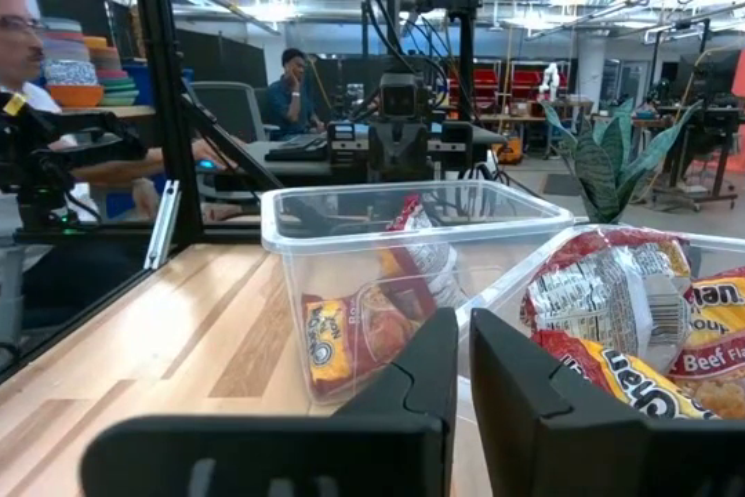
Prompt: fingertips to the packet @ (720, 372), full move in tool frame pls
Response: Right 16.4 centimeters; down 10.1 centimeters; forward 12.2 centimeters.

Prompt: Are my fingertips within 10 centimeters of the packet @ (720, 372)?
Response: No.

